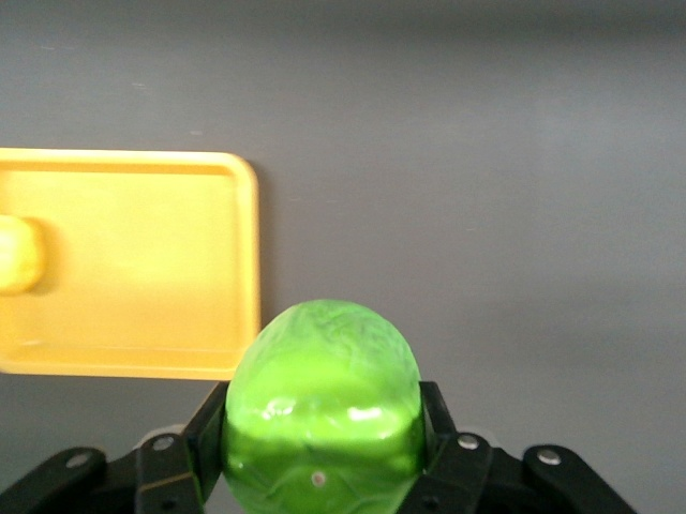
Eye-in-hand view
Given the point at (403, 81) and the apple at (322, 402), the farther one from the lens is the point at (403, 81).
Relative to the camera, the point at (351, 108) sits at a depth of 46.3 centimeters.
The tray at (139, 289) lies at roughly 50.5 centimeters from the camera.
From the apple at (322, 402) to the tray at (139, 289) it is 45.6 centimeters.
The range from the camera to the point at (388, 379) is 13.0 centimeters.
Measured from the camera, the point at (437, 65) sits behind the point at (366, 408) by 33.2 centimeters.
